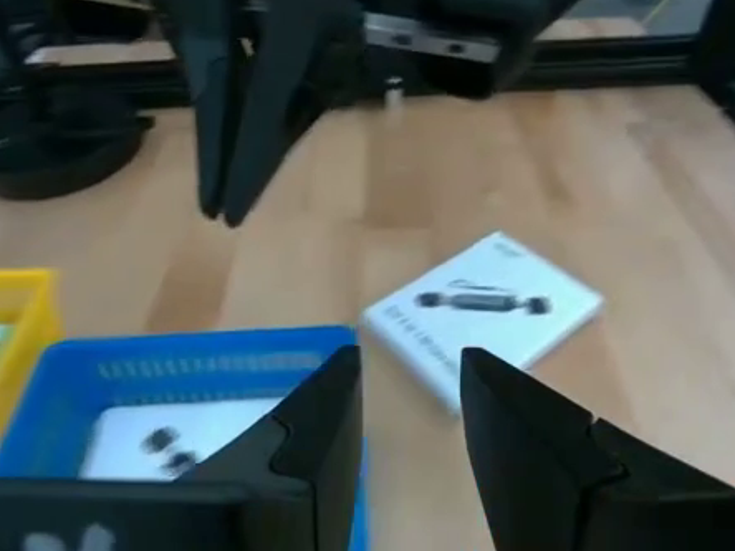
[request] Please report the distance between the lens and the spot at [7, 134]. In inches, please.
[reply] 17.8 in.
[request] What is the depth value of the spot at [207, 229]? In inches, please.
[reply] 15.9 in.
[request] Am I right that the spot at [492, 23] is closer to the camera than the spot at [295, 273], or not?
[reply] Yes.
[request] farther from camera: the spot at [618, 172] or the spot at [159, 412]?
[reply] The spot at [618, 172].
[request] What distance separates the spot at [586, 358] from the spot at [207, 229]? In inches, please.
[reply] 10.9 in.
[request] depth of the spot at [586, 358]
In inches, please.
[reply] 12.3 in.
